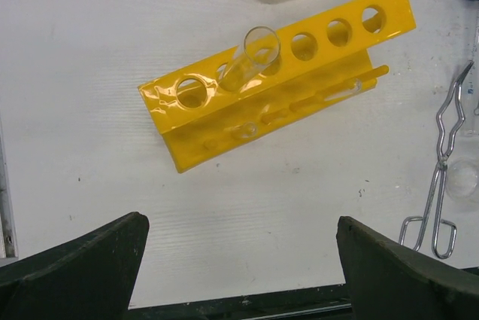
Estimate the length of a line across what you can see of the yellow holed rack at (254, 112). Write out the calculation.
Real size ≈ 22.5 cm
Edge pixels: (159, 130), (412, 17)
Apparent size = √((412 − 159)² + (130 − 17)²) = 277 px
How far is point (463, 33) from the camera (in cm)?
37.6
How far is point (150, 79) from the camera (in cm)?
32.0
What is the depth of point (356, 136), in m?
0.368
